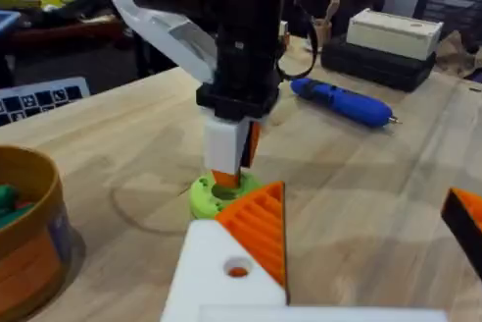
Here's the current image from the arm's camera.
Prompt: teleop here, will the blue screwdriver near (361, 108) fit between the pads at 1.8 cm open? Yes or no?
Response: no

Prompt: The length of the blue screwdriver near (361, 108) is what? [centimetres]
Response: 21.4 cm

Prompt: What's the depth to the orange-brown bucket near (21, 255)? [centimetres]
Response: 26.0 cm

